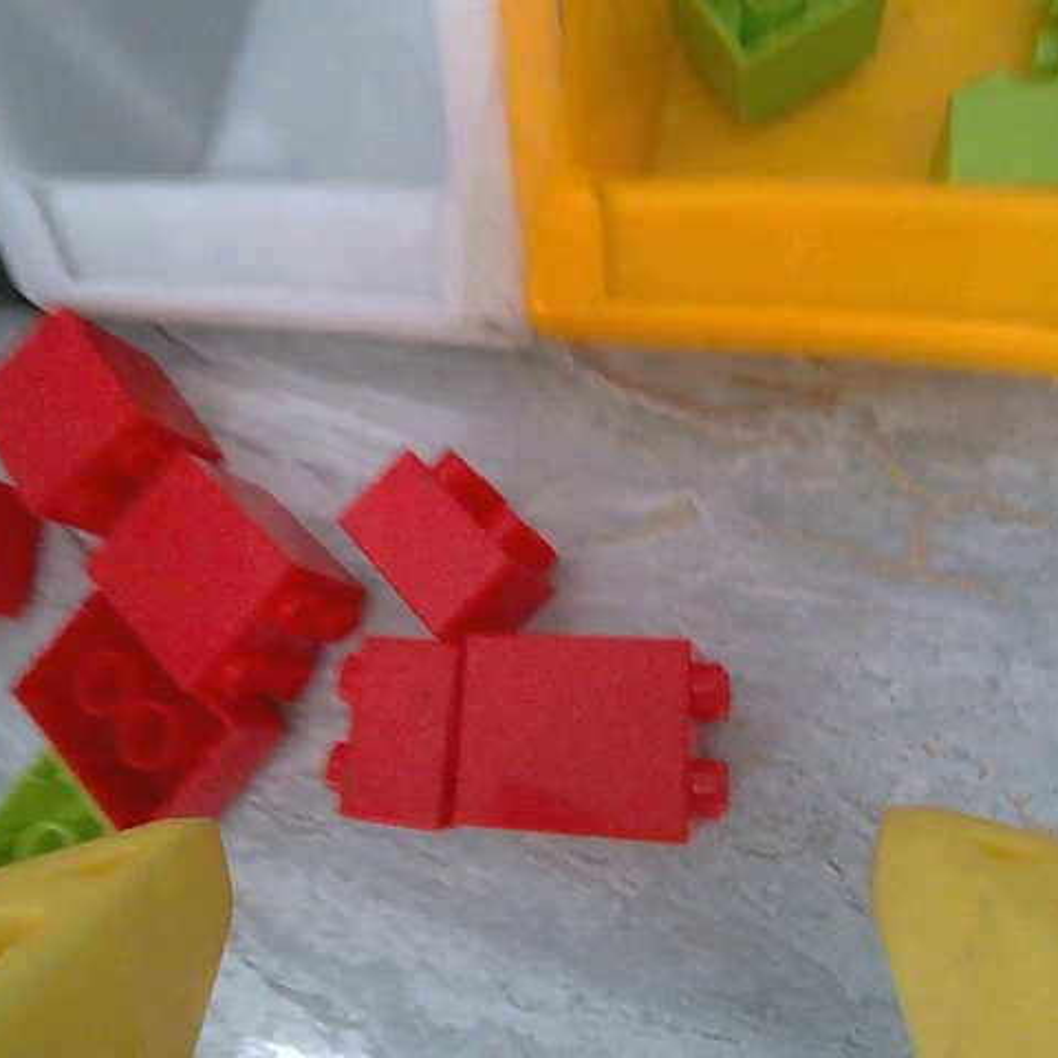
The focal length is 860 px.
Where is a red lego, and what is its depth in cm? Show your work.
Location: (80, 413)
Edge pixels: (6, 466), (159, 370)
Size in the image = √((159 - 6)² + (466 - 370)²) = 181 px
Physical size ≈ 4.1 cm
Depth = focal length × physical size / size in the image = 860 × 4.1 / 181 = 19.5 cm
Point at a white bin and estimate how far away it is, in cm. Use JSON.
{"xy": [276, 164], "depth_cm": 22.0}
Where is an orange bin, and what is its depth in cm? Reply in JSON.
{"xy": [805, 232], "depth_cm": 13.5}
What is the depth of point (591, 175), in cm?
14.2
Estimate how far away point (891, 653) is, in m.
0.158
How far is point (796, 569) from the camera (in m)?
0.166
